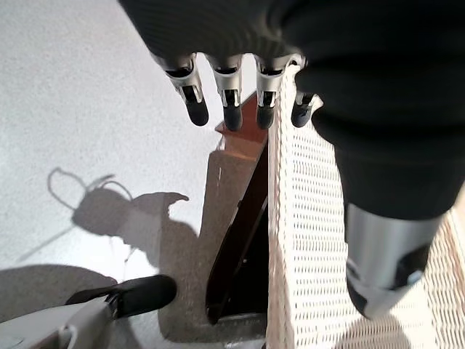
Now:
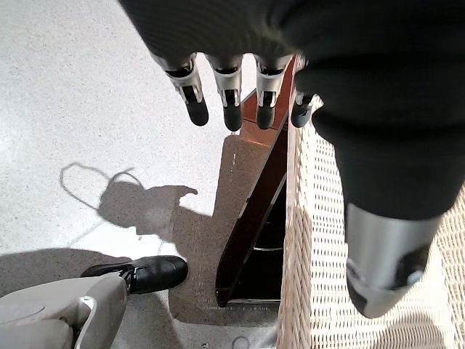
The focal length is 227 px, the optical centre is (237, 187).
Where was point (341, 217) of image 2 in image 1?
[321, 235]
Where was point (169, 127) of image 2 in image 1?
[153, 145]
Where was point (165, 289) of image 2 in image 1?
[154, 310]
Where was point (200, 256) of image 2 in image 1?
[189, 273]
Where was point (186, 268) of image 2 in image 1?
[175, 287]
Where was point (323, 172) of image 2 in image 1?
[302, 192]
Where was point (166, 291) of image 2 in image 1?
[156, 312]
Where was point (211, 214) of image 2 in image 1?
[198, 231]
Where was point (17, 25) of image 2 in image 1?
out of view
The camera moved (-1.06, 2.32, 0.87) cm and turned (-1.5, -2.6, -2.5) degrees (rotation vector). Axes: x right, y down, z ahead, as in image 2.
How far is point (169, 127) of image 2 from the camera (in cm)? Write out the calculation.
In image 1: (153, 145)
Lens distortion: small
Corrected for the turn = (153, 145) rotated by (1.5, 2.6, 2.5) degrees = (166, 136)
Shift in y = 136 - 127 = 9 px, too small to triangulate
Estimated depth ≈ 61.4 cm
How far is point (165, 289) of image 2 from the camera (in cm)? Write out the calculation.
In image 1: (154, 310)
Lens distortion: small
Corrected for the turn = (154, 310) rotated by (1.5, 2.6, 2.5) degrees = (162, 297)
Shift in y = 297 - 289 = 8 px, too small to triangulate
Estimated depth ≈ 52.8 cm
